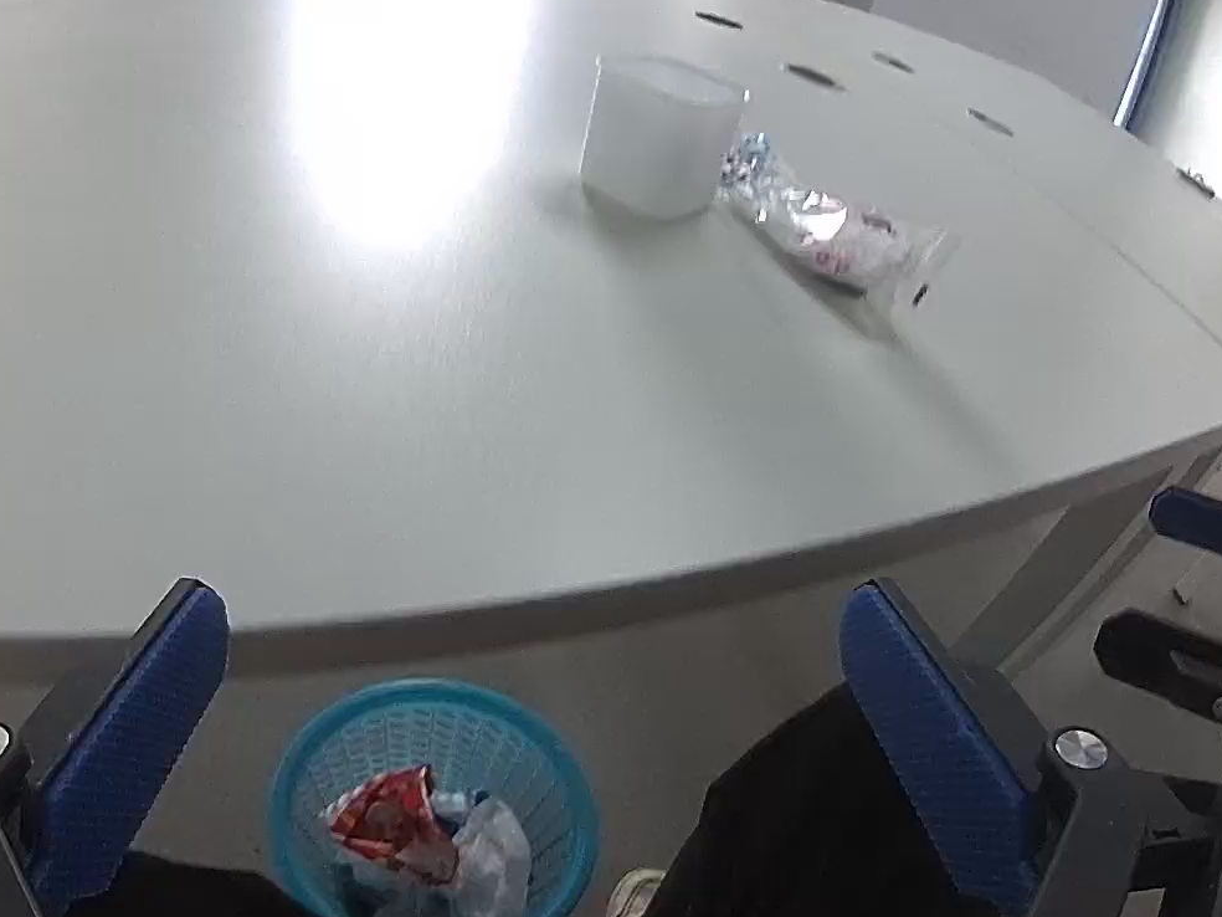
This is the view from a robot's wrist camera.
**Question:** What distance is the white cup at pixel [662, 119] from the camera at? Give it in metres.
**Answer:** 0.304 metres

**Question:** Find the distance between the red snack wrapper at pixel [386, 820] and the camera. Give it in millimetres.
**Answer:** 593 millimetres

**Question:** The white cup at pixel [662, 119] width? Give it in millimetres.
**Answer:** 62 millimetres

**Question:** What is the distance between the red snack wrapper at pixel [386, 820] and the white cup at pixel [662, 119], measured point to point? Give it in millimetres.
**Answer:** 608 millimetres

